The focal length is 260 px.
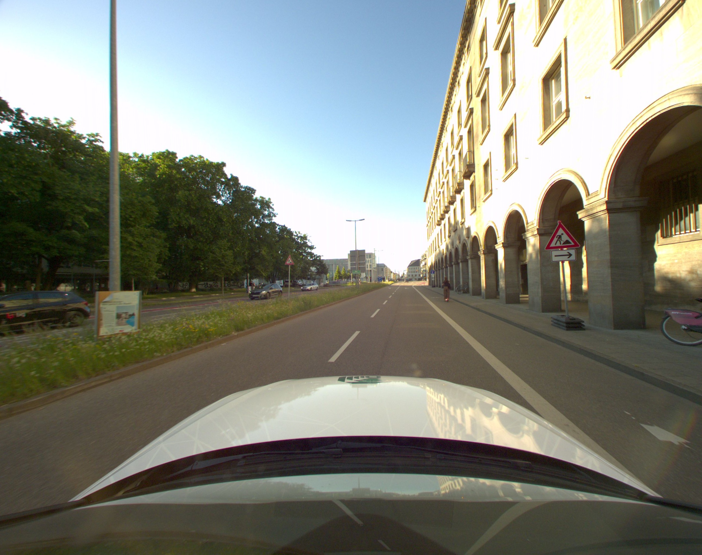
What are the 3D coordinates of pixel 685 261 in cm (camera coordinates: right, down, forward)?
(1045, -46, 832)

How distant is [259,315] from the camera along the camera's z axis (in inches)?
349

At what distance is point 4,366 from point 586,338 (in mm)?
10073

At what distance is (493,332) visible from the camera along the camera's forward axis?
7.57 metres

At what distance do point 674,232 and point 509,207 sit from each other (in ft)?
18.5

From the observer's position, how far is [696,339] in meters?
5.08

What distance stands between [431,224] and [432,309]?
41.1m

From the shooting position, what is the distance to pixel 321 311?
40.5 ft

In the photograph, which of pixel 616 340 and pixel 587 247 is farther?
pixel 587 247

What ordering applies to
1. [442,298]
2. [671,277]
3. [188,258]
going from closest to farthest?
1. [671,277]
2. [442,298]
3. [188,258]

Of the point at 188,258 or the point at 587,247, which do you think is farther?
the point at 188,258

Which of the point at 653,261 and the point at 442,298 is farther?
the point at 442,298

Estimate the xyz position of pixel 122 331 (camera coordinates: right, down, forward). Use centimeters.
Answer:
(-459, 107, 515)

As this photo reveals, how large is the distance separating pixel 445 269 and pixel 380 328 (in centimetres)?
2986

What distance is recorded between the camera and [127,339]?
4922mm

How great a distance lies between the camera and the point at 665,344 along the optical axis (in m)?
5.20

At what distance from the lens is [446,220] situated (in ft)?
108

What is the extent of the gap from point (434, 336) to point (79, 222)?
24518 mm

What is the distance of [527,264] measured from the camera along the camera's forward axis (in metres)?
11.4

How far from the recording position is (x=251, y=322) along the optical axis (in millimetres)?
8531

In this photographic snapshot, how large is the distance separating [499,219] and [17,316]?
2064 centimetres

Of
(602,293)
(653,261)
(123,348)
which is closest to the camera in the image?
(123,348)

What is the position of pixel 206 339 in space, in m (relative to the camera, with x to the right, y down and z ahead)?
(-3.48, 1.47, 6.11)
